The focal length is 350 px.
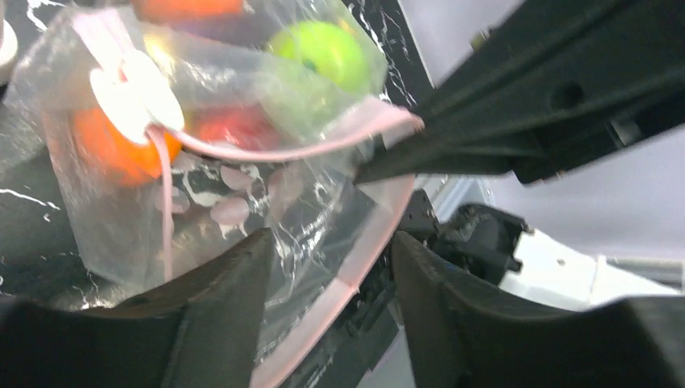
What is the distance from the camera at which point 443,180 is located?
530mm

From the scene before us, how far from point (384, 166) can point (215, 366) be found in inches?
3.64

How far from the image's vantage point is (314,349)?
13.76 inches

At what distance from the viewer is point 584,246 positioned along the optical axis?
61.2cm

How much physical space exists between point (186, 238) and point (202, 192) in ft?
0.125

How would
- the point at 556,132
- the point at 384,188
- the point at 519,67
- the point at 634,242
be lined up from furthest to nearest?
1. the point at 634,242
2. the point at 384,188
3. the point at 556,132
4. the point at 519,67

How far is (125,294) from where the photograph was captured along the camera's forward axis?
24.1 centimetres

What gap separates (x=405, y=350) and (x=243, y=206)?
291mm

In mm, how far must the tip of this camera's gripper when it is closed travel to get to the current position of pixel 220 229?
171

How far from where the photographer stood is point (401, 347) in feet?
1.441

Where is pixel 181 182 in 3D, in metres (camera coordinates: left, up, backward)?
(0.121, 0.012, -0.272)

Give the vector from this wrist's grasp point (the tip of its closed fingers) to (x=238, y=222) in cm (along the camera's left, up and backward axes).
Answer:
(8.2, -0.4, -15.2)

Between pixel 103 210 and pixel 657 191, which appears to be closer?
pixel 103 210

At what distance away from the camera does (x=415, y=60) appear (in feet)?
1.650

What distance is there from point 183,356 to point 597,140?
0.493 ft

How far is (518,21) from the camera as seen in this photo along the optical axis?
0.368 feet

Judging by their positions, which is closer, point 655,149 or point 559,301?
point 559,301

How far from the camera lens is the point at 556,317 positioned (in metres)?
0.044

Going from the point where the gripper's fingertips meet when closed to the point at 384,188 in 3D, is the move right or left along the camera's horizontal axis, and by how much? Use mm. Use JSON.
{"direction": "right", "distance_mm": 26}

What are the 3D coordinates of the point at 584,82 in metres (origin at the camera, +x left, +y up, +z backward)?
(-0.074, 0.034, -0.103)

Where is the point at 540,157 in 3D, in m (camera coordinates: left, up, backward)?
(-0.087, 0.017, -0.147)

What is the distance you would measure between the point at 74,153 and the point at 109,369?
8.76 inches

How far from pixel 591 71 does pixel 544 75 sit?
12 millimetres

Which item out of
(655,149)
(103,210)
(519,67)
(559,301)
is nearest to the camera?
(519,67)

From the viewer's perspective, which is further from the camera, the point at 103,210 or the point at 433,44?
the point at 433,44

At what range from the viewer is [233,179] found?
0.298m

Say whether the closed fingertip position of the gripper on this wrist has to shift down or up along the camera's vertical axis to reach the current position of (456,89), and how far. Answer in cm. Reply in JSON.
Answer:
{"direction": "up", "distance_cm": 5.6}
